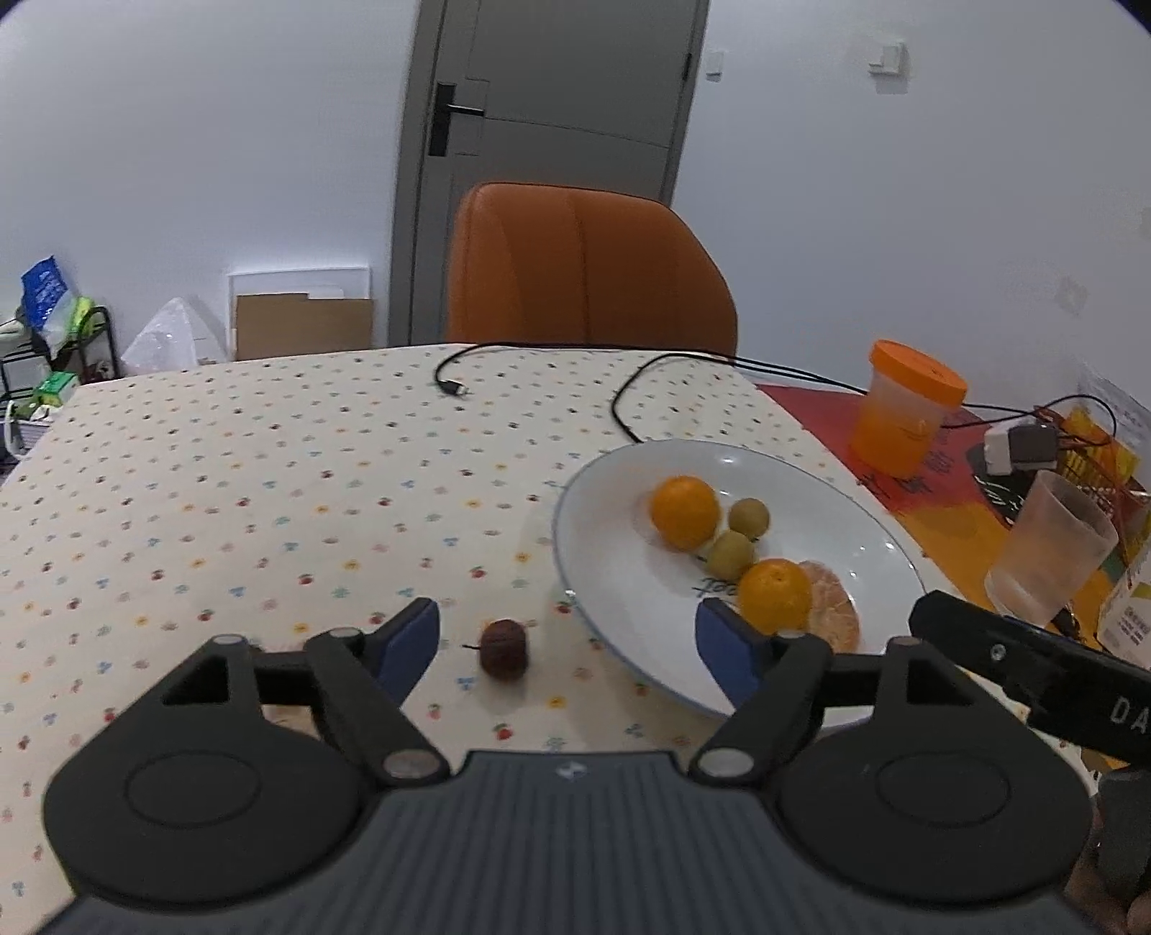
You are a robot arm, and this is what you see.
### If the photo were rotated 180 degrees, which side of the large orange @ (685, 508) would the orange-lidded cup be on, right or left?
left

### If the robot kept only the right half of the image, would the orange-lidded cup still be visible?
yes

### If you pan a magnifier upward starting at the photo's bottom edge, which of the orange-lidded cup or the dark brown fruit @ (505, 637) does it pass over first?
the dark brown fruit

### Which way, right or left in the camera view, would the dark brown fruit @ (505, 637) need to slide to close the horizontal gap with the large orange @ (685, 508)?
right

